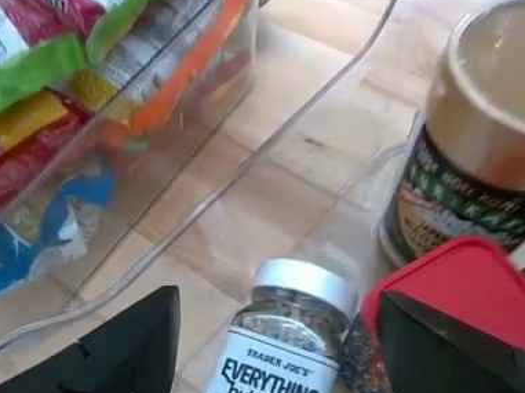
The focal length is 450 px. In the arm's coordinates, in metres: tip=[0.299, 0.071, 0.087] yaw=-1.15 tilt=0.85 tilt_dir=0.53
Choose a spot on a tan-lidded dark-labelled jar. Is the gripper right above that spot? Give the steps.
Tan-lidded dark-labelled jar: pixel (514, 119)
Spot straight below the gripper: (288, 358)
Error right in the picture ≈ 0.063 m
Error up in the picture ≈ 0.046 m
Picture right, in the arm's axes = (cos(yaw), sin(yaw)) = (cos(-1.15), sin(-1.15)) = (0.408, -0.913)
Picture up, in the arm's axes = (-sin(yaw), cos(yaw)) = (0.913, 0.408)
Move = error right × picture right + error up × picture up = 0.063 × (0.408, -0.913) + 0.046 × (0.913, 0.408) = (0.068, -0.039) m
Goal = tip + move = (0.299, 0.071) + (0.068, -0.039) = (0.367, 0.032) m
Length of the move = √(0.068² + (-0.039)²) = 0.078 m
Lined up (within 0.02 m)? 0.078 ≥ 0.02, so no
